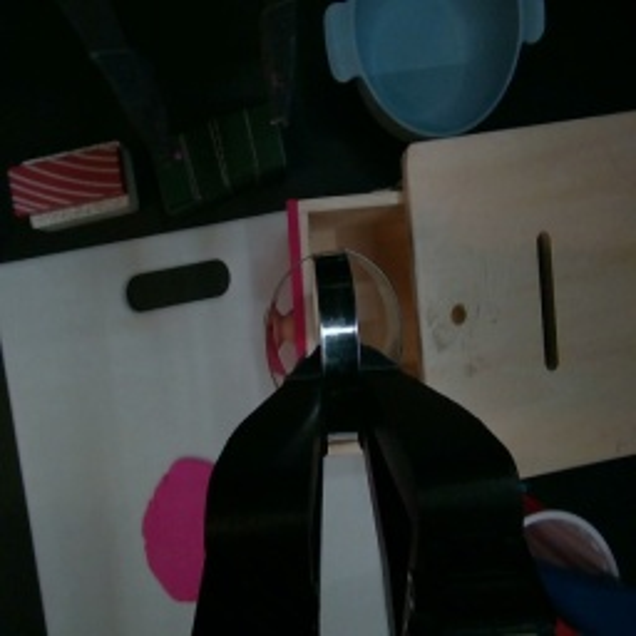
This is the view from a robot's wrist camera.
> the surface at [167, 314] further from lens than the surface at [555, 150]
Yes
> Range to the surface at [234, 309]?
31.3 centimetres
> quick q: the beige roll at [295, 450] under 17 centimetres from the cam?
I don't see the beige roll anywhere in the frame.
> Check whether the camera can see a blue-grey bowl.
Yes
